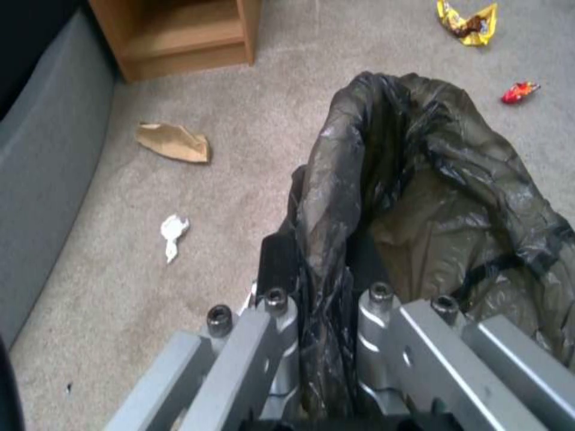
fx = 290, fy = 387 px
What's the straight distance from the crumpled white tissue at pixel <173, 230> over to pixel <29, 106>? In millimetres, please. ~335 mm.
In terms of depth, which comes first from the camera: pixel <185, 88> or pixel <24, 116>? Pixel <24, 116>.
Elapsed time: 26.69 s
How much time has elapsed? 26.69 s
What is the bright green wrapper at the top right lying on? The wrapper at the top right is yellow, not bright green, and it lies on the carpet.
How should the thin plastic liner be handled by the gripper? Grip firmly, avoid tearing it
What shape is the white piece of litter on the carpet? It is a crumpled shape with a wider top and a narrow, twisted lower end.
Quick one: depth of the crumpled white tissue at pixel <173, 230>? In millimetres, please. ~604 mm.
